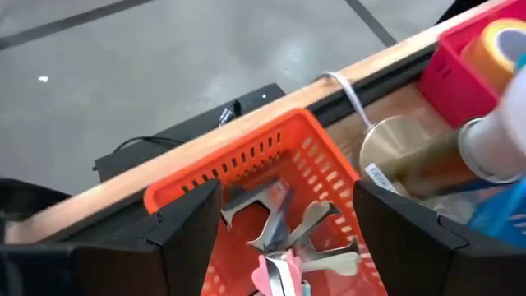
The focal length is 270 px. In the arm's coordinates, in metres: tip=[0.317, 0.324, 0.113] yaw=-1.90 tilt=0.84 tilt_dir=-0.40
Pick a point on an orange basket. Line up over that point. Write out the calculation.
Orange basket: pixel (289, 151)
Going straight down, the gripper lands at: (270, 236)
Error right in the image ≈ 0.015 m
Error up in the image ≈ 0.062 m
Image right, in the arm's axes = (cos(yaw), sin(yaw)) = (cos(-1.90), sin(-1.90)) = (-0.323, -0.946)
Image up, in the arm's axes = (-sin(yaw), cos(yaw)) = (0.946, -0.323)
Move = error right × image right + error up × image up = 0.015 × (-0.323, -0.946) + 0.062 × (0.946, -0.323) = (0.054, -0.034) m
Target = tip + move = (0.317, 0.324) + (0.054, -0.034) = (0.371, 0.290) m
Length of the move = √(0.054² + (-0.034)²) = 0.064 m
Lined up before the move (within 0.02 m)? 0.064 ≥ 0.02, so no
